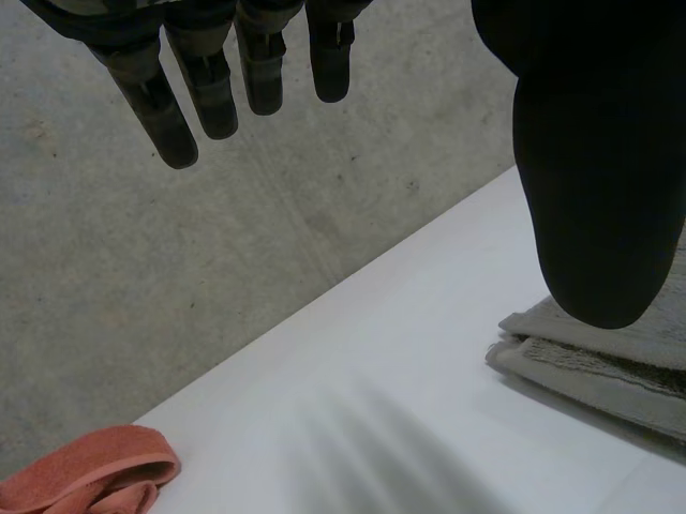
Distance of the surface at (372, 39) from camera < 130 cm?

yes

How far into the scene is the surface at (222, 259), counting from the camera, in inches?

25.6 in or so.

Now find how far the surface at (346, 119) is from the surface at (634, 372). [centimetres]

57.6 cm

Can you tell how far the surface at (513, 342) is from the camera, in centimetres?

Roughly 31.7 cm.

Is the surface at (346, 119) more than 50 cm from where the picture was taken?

yes

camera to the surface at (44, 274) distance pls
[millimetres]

Approximately 571 mm.

